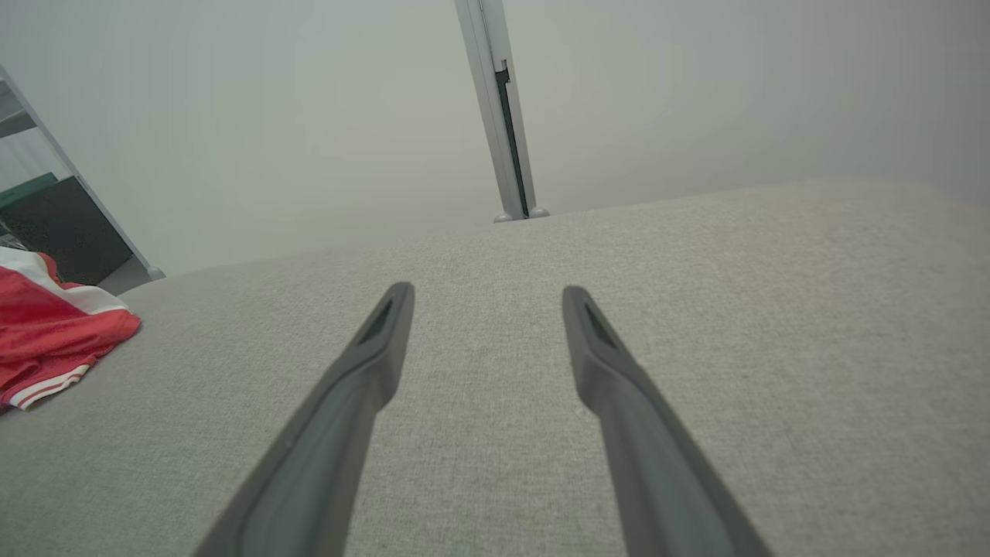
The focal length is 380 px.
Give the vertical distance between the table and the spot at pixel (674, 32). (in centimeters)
~11.1 centimetres
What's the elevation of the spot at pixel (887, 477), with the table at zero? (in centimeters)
~0.0 centimetres
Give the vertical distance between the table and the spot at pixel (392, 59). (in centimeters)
~16.0 centimetres
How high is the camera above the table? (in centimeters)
~17.9 centimetres
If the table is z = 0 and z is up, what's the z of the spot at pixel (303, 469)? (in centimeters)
~12.9 centimetres
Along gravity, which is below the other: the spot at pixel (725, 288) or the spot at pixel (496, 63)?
the spot at pixel (725, 288)
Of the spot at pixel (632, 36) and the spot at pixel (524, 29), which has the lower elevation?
the spot at pixel (632, 36)
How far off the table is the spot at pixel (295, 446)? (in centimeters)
~13.0 centimetres
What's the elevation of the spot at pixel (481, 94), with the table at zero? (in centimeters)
~8.2 centimetres
